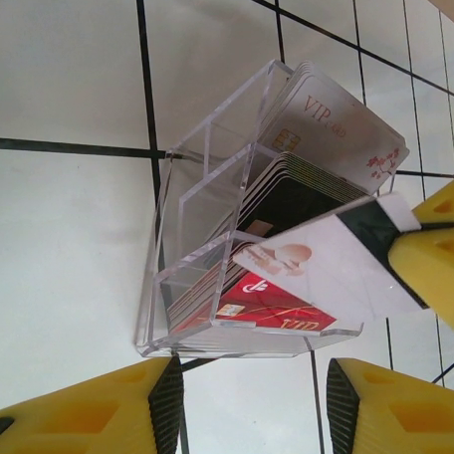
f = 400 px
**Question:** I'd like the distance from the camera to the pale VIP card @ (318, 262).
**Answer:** The camera is 136 millimetres from the pale VIP card @ (318, 262).

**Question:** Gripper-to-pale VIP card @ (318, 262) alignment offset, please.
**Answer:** 22 millimetres to the right and 2 millimetres up, then it's aligned.

